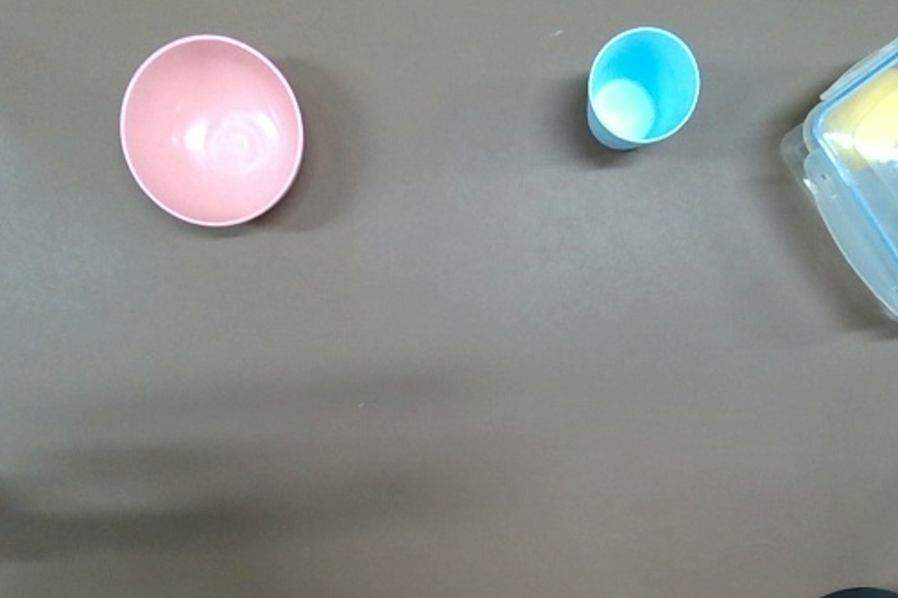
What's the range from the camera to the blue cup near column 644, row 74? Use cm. 53.3 centimeters.
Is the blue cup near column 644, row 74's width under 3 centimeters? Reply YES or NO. NO.
